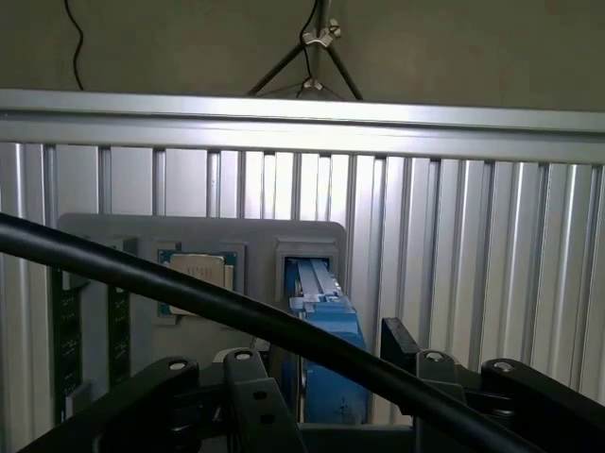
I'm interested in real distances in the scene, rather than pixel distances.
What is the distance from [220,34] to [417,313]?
109.7 cm

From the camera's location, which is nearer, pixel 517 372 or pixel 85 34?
pixel 517 372

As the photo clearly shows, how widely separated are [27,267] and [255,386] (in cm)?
26.9

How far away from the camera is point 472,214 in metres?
0.274

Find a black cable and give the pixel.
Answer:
(188, 293)

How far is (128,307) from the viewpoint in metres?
0.263

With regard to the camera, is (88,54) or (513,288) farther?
(88,54)

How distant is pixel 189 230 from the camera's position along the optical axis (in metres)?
0.261

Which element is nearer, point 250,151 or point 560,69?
point 250,151

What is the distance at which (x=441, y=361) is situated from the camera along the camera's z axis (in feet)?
0.342

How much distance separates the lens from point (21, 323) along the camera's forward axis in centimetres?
27.6

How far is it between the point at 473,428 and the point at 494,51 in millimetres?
1342

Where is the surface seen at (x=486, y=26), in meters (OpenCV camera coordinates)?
(0.568, -0.630, 1.135)

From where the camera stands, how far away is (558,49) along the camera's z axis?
1.144 meters

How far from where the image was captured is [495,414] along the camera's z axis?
0.094m

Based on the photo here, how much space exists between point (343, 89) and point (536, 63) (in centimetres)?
66.9

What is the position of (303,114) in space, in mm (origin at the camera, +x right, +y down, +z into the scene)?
(1, -83, 265)

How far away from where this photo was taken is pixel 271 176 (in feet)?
0.881
